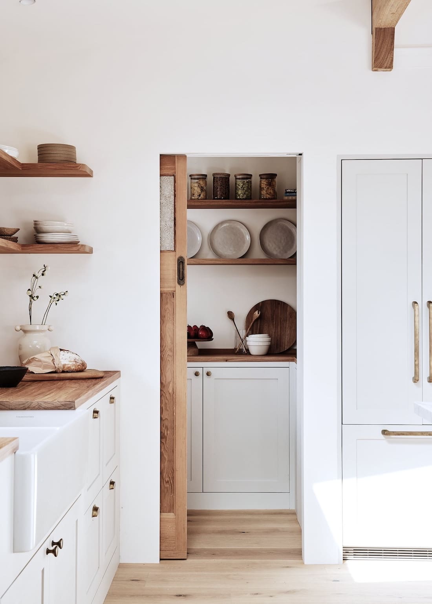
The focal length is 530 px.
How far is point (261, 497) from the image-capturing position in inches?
134

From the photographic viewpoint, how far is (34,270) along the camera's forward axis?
2736 millimetres

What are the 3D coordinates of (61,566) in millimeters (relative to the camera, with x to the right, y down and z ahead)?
(-482, 828, 1672)

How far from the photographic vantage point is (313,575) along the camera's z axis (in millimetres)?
2582

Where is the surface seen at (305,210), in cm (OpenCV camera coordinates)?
(46, -47, 273)

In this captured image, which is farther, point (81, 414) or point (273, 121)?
point (273, 121)

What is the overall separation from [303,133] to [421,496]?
1.96 metres

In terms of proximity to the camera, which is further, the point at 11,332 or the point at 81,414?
the point at 11,332

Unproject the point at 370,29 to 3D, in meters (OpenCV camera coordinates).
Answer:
(0.78, -1.38, 2.70)

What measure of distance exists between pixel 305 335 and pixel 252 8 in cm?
168

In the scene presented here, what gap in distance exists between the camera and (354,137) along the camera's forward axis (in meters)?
2.71

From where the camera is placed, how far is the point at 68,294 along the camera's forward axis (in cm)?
274

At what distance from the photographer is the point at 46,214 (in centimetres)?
273

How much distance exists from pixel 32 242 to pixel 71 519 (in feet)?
4.79

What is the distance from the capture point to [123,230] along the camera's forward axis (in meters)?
2.73

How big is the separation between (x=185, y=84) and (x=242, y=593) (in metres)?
2.46

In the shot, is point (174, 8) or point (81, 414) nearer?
point (81, 414)

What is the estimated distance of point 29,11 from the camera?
2.65 metres

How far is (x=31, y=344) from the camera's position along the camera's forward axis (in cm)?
251

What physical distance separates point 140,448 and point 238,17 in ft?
7.39

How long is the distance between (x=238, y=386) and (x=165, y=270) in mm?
1027
